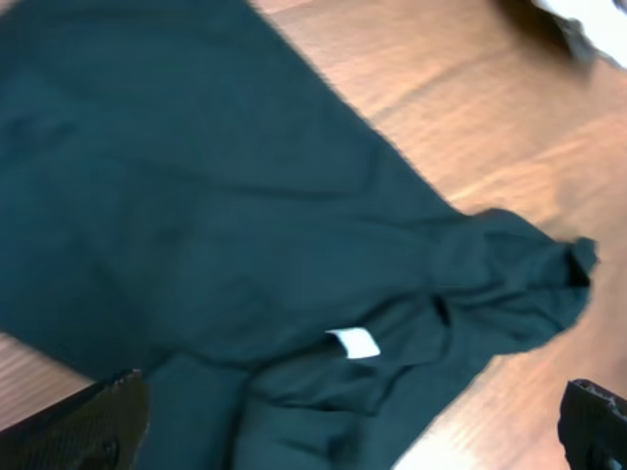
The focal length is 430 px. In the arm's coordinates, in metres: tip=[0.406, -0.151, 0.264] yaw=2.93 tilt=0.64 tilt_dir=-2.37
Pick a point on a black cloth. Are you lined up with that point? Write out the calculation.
Black cloth: at (185, 220)
Where the gripper would land if it went straight down: (226, 301)
Error right in the image: about -0.033 m
Error up in the image: about 0.063 m
Image right, in the arm's axes = (cos(yaw), sin(yaw)) = (cos(2.93), sin(2.93)) = (-0.978, 0.210)
Image up, in the arm's axes = (-sin(yaw), cos(yaw)) = (-0.210, -0.978)
Move = error right * image right + error up * image up = -0.033 * (-0.978, 0.210) + 0.063 * (-0.210, -0.978) = (0.019, -0.069) m
New position = tip + move = (0.406, -0.151) + (0.019, -0.069) = (0.425, -0.220) m
Length of the move = sqrt(0.019^2 + (-0.069)^2) = 0.072 m
Lined up (within 0.02 m)? 0.072 >= 0.02, so no
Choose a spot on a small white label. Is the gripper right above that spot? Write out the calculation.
Small white label: at (353, 337)
Where the gripper would land if it went straight down: (226, 301)
Error right in the image: about 0.096 m
Error up in the image: about -0.029 m
Image right, in the arm's axes = (cos(yaw), sin(yaw)) = (cos(2.93), sin(2.93)) = (-0.978, 0.210)
Image up, in the arm's axes = (-sin(yaw), cos(yaw)) = (-0.210, -0.978)
Move = error right * image right + error up * image up = 0.096 * (-0.978, 0.210) + (-0.029) * (-0.210, -0.978) = (-0.088, 0.049) m
New position = tip + move = (0.406, -0.151) + (-0.088, 0.049) = (0.318, -0.102) m
Length of the move = sqrt((-0.088)^2 + 0.049^2) = 0.101 m
Lined up (within 0.02 m)? 0.101 >= 0.02, so no
